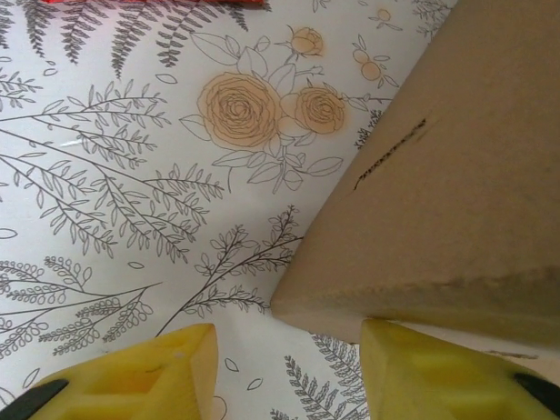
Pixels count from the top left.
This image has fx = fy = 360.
range delta the point at column 338, row 122 minus the point at column 30, row 170: 1.8 in
distance from camera to the point at column 72, row 266: 5.2 in
the point at column 314, row 169 or the point at column 123, row 338 farther away: The point at column 314, row 169
Euclidean the point at column 72, row 266–the point at column 338, row 122: 5.4 in
depth of the point at column 225, row 49: 6.8 in
real distance the point at column 30, row 170 to the point at column 176, row 15: 3.8 in
